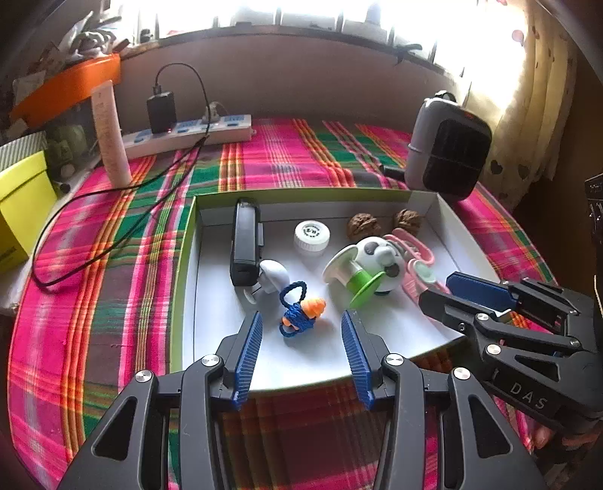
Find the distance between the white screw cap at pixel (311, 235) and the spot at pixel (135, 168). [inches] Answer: 11.6
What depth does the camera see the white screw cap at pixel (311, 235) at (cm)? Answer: 17.2
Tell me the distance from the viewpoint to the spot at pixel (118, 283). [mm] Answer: 147
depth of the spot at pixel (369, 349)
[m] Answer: 0.083
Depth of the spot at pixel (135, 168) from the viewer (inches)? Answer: 10.4
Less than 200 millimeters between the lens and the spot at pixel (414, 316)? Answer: Yes.
